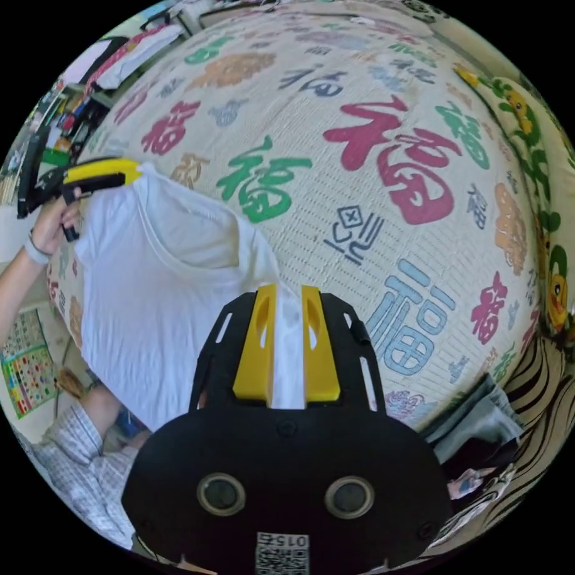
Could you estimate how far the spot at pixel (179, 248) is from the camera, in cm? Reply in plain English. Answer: I'd estimate 20.0cm.
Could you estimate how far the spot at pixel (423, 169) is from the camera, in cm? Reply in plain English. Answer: I'd estimate 15.6cm.
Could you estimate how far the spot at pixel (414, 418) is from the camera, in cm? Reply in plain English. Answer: I'd estimate 20.4cm.
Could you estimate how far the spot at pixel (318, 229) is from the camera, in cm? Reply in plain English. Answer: I'd estimate 18.1cm.
